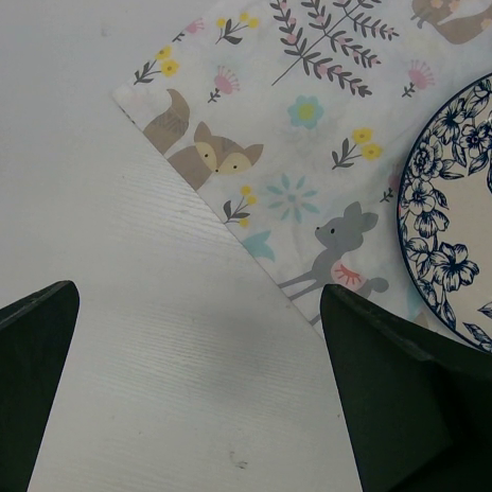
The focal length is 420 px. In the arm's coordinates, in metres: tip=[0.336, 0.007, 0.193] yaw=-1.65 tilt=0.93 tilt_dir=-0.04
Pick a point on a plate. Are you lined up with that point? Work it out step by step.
Plate: pixel (473, 216)
Where the gripper would land if it went straight down: (219, 276)
Offset right in the picture ≈ 0.188 m
Offset up in the picture ≈ 0.045 m
Picture right, in the arm's axes = (cos(yaw), sin(yaw)) = (cos(-1.65), sin(-1.65)) = (-0.079, -0.997)
Picture up, in the arm's axes = (-sin(yaw), cos(yaw)) = (0.997, -0.079)
Move = offset right × picture right + offset up × picture up = 0.188 × (-0.079, -0.997) + 0.045 × (0.997, -0.079) = (0.030, -0.191) m
New position = tip + move = (0.336, 0.007) + (0.030, -0.191) = (0.366, -0.184) m
Length of the move = √(0.030² + (-0.191)²) = 0.193 m
Lined up (within 0.02 m)? 0.193 ≥ 0.02, so no
